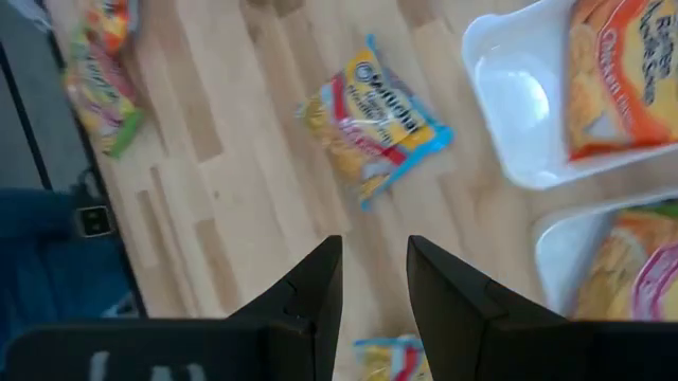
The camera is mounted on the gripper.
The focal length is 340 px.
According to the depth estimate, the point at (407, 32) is 35.3 cm from the camera.
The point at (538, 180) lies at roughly 25.9 cm from the camera.
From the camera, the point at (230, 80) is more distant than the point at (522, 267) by 9.4 cm.
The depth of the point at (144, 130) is 48.9 cm.
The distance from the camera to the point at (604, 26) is 24.9 cm.
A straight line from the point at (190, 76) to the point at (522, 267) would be 46.1 cm long.
